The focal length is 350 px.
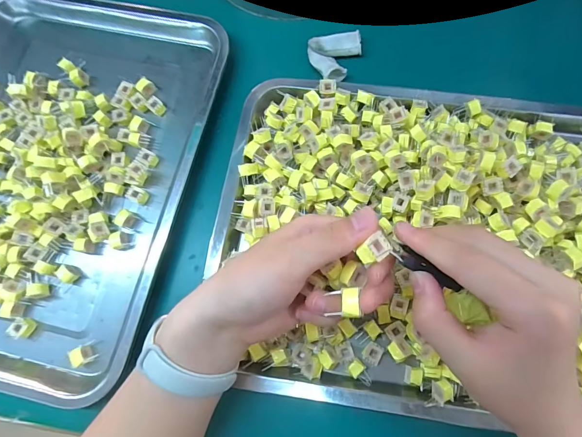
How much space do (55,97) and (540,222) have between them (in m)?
0.484

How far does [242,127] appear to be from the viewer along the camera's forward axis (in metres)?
0.359

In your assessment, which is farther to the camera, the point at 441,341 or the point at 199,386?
the point at 199,386

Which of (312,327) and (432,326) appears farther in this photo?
(312,327)

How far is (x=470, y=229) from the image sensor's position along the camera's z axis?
18.9 cm

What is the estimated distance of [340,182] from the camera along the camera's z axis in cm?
32.6

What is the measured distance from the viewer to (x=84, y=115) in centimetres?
38.4

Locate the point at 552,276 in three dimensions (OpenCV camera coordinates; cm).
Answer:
(12.9, 2.9, 16.3)

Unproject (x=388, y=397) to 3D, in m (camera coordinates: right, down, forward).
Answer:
(0.079, 0.144, 0.278)

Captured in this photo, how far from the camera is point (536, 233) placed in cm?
26.9

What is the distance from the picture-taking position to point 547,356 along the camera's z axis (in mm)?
156

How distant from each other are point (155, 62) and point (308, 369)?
356 millimetres

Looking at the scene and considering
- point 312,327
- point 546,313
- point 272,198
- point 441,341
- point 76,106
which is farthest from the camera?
point 76,106

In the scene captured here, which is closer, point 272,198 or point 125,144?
point 272,198

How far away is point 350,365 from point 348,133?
20.7cm

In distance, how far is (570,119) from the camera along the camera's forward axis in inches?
12.90

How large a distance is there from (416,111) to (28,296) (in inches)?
15.54

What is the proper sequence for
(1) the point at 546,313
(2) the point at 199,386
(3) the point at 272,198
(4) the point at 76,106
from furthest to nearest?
(4) the point at 76,106
(3) the point at 272,198
(2) the point at 199,386
(1) the point at 546,313

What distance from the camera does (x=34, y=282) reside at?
0.354 m

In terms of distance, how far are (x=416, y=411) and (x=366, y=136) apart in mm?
235

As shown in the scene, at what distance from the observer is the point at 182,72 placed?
15.85 inches

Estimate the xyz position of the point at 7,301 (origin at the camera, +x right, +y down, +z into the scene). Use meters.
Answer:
(-0.251, 0.075, 0.347)

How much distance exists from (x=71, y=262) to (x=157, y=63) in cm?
22.7
